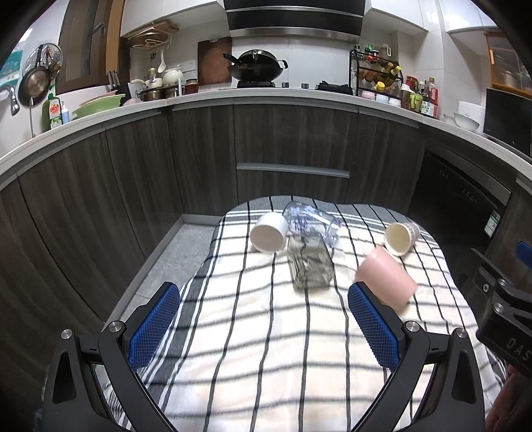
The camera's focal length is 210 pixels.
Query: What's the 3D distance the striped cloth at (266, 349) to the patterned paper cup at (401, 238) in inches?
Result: 14.2 inches
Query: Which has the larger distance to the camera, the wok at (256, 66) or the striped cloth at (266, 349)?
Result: the wok
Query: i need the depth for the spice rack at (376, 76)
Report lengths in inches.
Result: 36.6 inches
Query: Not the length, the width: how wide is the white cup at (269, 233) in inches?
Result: 2.7 inches
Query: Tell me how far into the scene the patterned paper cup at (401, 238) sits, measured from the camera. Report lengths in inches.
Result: 15.0 inches
